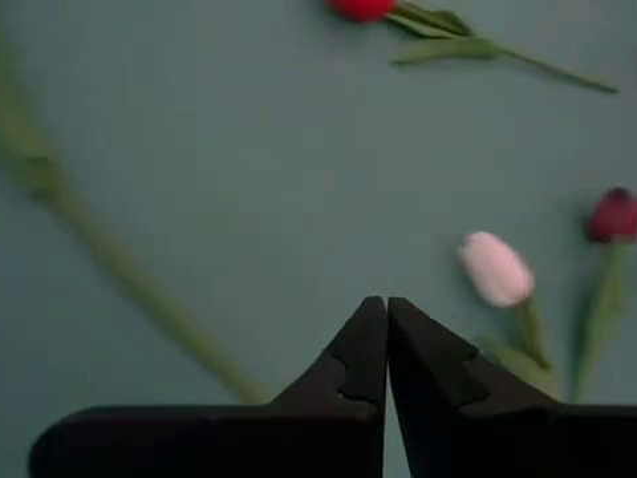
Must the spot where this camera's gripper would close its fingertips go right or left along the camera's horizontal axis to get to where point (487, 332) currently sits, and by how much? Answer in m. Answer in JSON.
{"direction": "right", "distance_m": 0.087}

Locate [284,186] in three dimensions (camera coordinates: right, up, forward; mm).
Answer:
(-17, 26, 218)

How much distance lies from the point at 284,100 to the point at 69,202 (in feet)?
0.372

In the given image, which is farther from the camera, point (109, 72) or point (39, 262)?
point (109, 72)

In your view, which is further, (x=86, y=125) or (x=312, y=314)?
(x=312, y=314)

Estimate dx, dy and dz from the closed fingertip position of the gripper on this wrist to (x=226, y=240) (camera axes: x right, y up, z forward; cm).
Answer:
(-5.9, 1.9, 9.0)

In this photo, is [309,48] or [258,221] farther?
[309,48]

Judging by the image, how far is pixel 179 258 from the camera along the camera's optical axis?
18.7 centimetres

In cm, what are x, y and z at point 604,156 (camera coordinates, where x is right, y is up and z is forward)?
(25.6, 7.5, 36.6)

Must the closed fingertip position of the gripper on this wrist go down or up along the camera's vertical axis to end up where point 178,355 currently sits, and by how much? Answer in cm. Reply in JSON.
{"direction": "down", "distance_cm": 2.7}

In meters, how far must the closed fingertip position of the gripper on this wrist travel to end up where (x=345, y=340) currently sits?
0.033

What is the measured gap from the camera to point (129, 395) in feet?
0.547

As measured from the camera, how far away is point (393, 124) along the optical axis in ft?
0.855

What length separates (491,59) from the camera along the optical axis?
32.1cm

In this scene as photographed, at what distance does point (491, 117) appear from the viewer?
1.003 feet

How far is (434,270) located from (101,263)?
17.1 cm

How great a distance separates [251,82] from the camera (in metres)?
0.223

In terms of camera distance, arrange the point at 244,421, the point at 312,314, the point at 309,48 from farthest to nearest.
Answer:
1. the point at 309,48
2. the point at 312,314
3. the point at 244,421

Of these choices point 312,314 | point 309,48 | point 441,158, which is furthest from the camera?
point 441,158

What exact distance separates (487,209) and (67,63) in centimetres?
24.4

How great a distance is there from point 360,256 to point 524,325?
12.4 centimetres

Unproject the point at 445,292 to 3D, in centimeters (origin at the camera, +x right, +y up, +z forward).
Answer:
(7.5, -3.2, 24.9)

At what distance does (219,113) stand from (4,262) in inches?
4.22

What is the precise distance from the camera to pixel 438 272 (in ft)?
0.821

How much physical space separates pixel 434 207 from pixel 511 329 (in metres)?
0.094

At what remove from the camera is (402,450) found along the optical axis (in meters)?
0.213

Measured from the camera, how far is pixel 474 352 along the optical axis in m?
0.072
